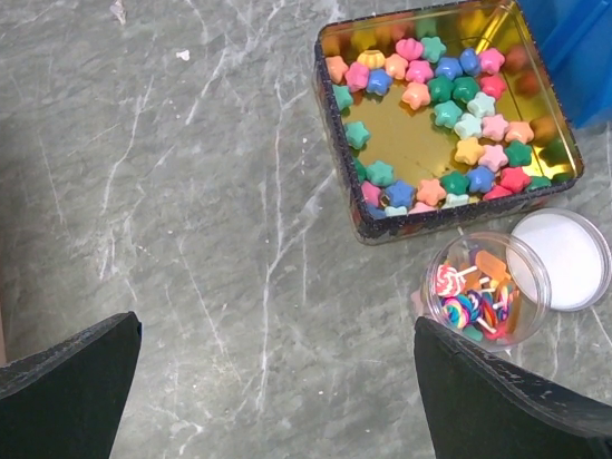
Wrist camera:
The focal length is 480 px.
Query: is the blue plastic bin seen at <585, 30> left of the jaws
Answer yes or no.
Result: no
Query: The white lid seen at <560, 234>: how far in front of the fingers, along the direction the hand points, in cm? Number only.
Result: 19.3
Query: How far must you still advance to be level with the blue plastic bin seen at <585, 30>, in cm? Number only.
Result: 28.5
Query: I need to center on the white lid seen at <560, 234>. Shift left or right?
Result: right
